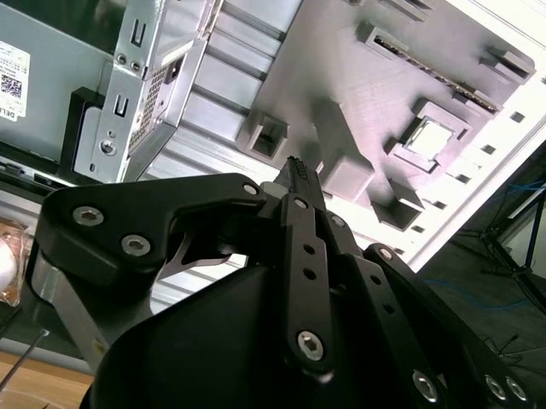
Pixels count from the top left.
depth at pixel <139, 44> ... 156 mm
depth at pixel <283, 25> ... 303 mm
depth at pixel <230, 142> ... 365 mm
